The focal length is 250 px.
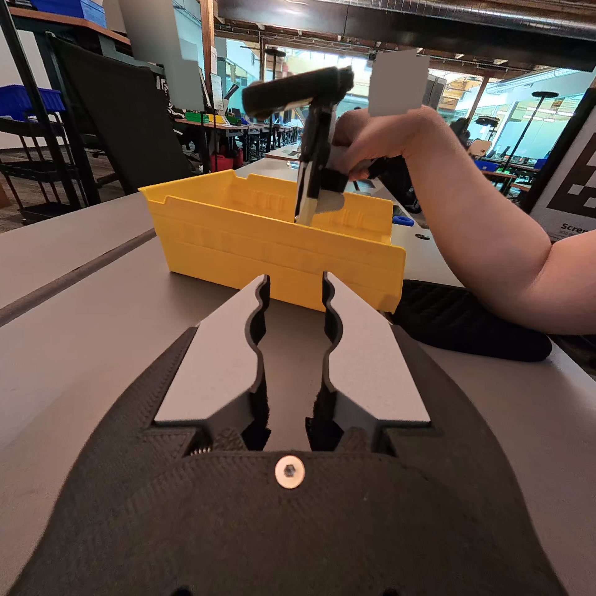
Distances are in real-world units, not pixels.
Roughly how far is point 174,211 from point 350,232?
0.28 meters

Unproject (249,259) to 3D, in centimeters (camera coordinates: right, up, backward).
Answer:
(-5.4, 4.3, -28.0)

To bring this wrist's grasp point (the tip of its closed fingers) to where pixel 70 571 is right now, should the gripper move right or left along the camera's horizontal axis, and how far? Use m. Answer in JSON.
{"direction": "left", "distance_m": 0.035}

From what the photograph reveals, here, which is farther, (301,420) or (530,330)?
(530,330)

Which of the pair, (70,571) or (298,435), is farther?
(298,435)

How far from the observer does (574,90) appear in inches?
186.56

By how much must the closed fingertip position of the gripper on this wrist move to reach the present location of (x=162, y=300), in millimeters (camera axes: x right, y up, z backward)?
(-150, -18, -127)

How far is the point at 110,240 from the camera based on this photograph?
0.38 meters

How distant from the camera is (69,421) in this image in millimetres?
164

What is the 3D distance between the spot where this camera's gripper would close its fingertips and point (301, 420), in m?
0.11

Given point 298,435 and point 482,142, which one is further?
point 482,142

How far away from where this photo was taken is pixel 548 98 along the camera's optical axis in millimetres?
4925

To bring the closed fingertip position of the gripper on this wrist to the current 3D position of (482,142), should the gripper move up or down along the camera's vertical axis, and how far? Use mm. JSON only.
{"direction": "up", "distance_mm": 2578}

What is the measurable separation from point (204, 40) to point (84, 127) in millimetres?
4349

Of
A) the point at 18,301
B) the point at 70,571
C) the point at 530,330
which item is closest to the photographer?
the point at 70,571

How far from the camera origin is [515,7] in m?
3.88

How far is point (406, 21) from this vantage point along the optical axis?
436.2cm

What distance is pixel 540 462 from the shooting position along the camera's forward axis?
185 millimetres

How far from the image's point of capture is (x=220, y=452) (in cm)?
5.3

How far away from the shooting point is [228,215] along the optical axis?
252mm

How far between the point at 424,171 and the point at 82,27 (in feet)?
7.72

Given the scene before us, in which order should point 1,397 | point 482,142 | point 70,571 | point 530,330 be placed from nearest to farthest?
point 70,571 → point 1,397 → point 530,330 → point 482,142

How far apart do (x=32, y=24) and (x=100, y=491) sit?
105.48 inches

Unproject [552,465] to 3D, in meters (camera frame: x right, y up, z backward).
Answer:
(0.188, -0.124, -0.185)

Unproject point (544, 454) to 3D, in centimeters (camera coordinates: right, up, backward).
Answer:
(18.8, -12.0, -19.1)

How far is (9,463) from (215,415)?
175 millimetres

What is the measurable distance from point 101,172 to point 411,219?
4166 millimetres
